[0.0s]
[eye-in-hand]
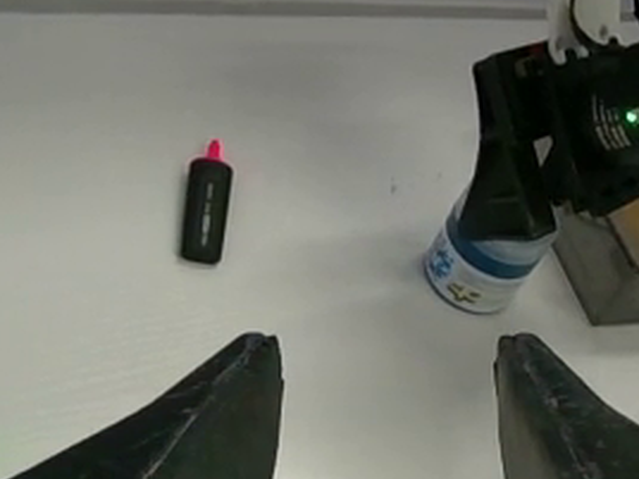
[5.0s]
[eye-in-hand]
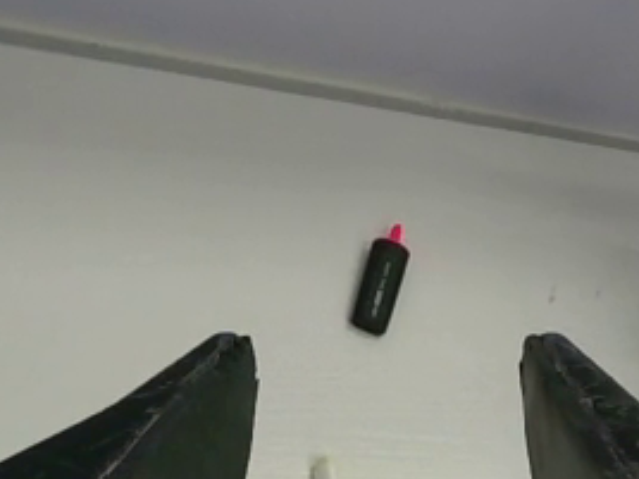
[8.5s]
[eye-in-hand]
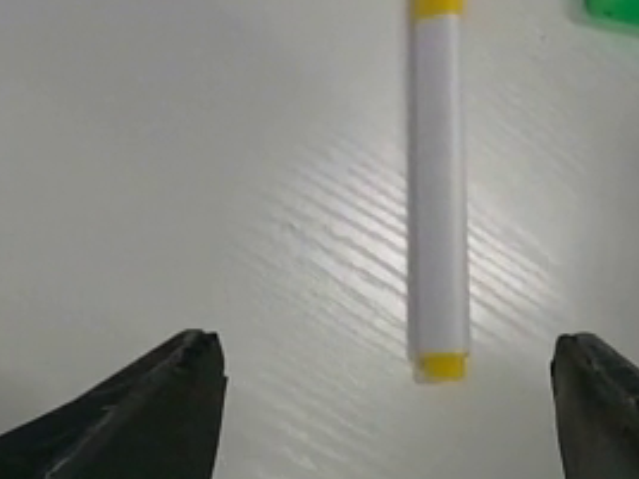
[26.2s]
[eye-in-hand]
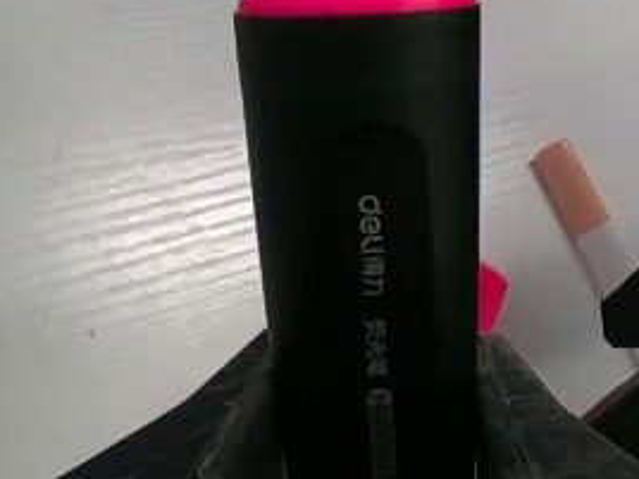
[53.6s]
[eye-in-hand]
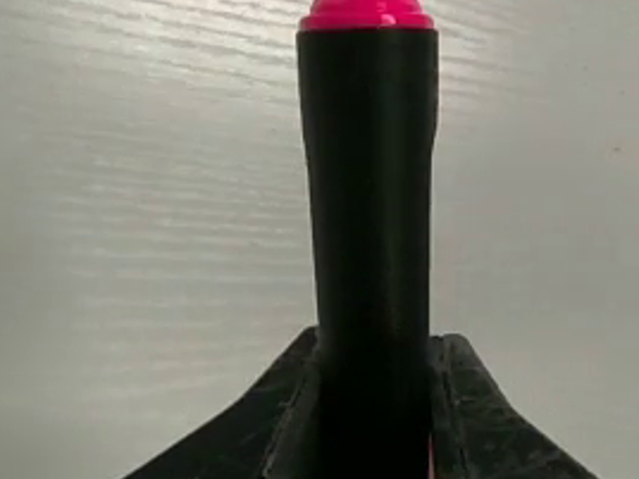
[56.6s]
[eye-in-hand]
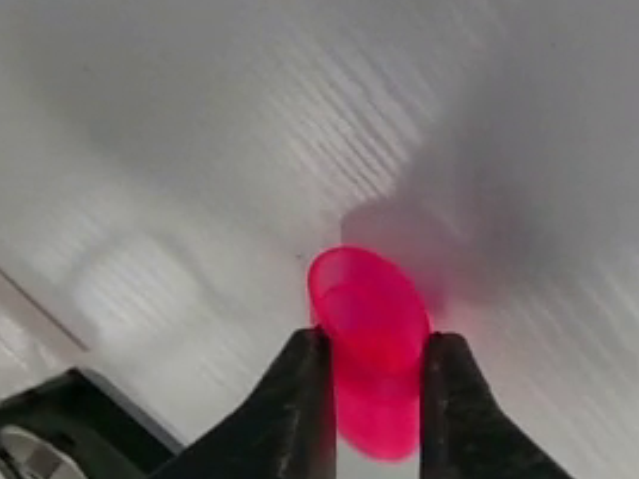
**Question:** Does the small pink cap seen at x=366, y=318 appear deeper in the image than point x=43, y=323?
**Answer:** No.

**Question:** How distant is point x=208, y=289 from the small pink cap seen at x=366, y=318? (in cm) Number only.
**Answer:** 4.5

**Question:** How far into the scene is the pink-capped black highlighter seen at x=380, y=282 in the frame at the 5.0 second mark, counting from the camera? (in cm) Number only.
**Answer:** 61.0

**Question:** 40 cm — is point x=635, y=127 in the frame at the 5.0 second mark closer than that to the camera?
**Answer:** No.

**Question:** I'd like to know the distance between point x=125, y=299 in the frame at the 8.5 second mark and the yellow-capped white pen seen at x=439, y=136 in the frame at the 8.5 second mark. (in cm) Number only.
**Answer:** 8.7

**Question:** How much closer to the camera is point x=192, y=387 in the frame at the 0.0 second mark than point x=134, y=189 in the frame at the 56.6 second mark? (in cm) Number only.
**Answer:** 5.2

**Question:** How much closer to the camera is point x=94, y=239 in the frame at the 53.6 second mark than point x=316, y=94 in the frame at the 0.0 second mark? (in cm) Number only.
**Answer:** 47.8

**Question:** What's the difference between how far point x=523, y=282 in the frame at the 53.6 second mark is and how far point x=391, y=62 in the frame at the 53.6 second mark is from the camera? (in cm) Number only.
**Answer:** 16.3

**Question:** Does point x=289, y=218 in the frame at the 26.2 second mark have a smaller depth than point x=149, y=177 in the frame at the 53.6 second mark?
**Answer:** Yes.

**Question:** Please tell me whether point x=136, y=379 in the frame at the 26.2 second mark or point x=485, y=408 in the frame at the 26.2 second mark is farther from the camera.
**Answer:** point x=136, y=379 in the frame at the 26.2 second mark

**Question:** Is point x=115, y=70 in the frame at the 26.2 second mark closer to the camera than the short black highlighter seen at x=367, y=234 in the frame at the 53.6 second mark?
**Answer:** No.

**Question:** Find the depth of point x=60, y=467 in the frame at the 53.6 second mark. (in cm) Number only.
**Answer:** 21.6

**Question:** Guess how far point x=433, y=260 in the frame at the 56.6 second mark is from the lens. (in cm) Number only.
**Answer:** 14.5

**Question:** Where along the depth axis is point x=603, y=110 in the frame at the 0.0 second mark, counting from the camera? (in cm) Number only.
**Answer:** 45.3

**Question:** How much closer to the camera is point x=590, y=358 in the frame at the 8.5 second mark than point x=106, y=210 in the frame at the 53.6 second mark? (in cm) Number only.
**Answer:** 9.6

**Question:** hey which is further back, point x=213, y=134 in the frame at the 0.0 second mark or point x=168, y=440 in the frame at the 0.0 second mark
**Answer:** point x=213, y=134 in the frame at the 0.0 second mark

